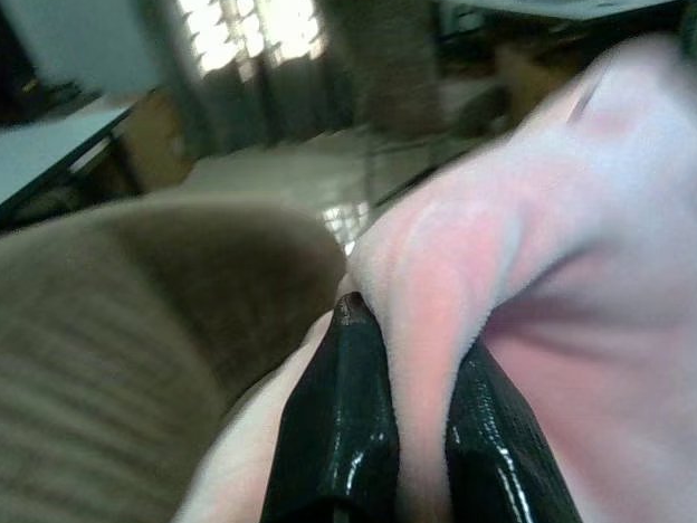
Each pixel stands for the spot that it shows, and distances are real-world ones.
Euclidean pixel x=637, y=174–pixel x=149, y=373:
572 mm.
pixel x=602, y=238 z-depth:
98 mm.
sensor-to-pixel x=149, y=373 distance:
560 mm.
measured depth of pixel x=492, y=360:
67 mm.
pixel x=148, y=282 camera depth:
588 mm.
